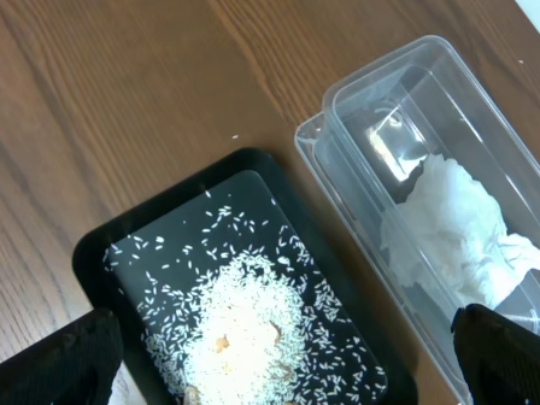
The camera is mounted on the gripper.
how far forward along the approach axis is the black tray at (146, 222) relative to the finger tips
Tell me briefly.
That'd be 9.4 inches.
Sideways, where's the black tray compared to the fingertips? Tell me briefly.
Around 5.0 inches to the left.
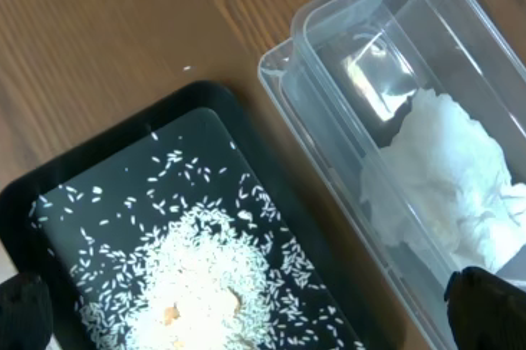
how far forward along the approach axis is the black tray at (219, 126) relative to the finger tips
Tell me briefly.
That'd be 11.0 inches.
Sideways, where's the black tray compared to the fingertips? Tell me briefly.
Around 0.9 inches to the left.
